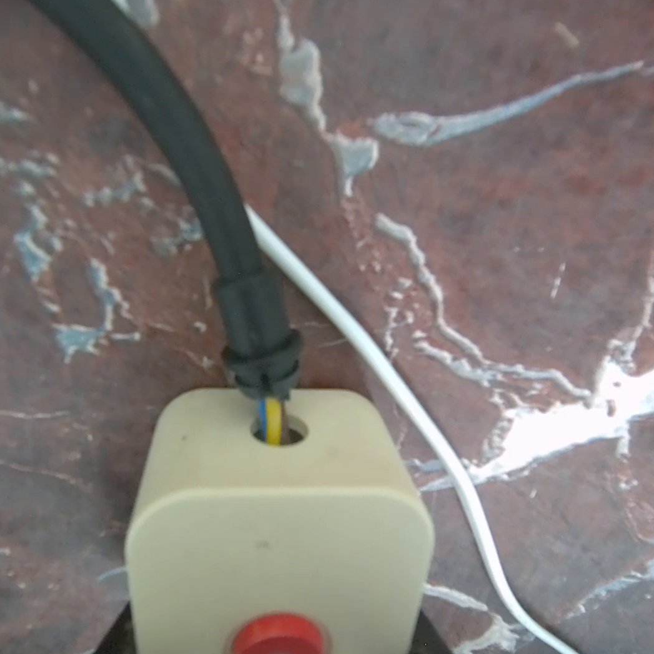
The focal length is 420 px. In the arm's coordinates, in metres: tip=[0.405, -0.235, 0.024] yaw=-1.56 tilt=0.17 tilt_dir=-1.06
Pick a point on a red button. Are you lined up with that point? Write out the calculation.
Red button: at (276, 651)
Where the gripper would land: (268, 599)
Error right in the image ~ -0.002 m
Error up in the image ~ 0.019 m (measured parallel to the ground, though from here the point appears below the landing spot)
Image right, in the arm's axes = (cos(yaw), sin(yaw)) = (cos(-1.56), sin(-1.56)) = (0.011, -1.000)
Image up, in the arm's axes = (-sin(yaw), cos(yaw)) = (1.000, 0.011)
Move = error right * image right + error up * image up = -0.002 * (0.011, -1.000) + 0.019 * (1.000, 0.011) = (0.019, 0.002) m
Target = tip + move = (0.405, -0.235) + (0.019, 0.002) = (0.424, -0.233) m
Length of the move = sqrt(0.019**2 + 0.002**2) = 0.019 m
Lined up (within 0.02 m)? 0.019 < 0.02, so yes
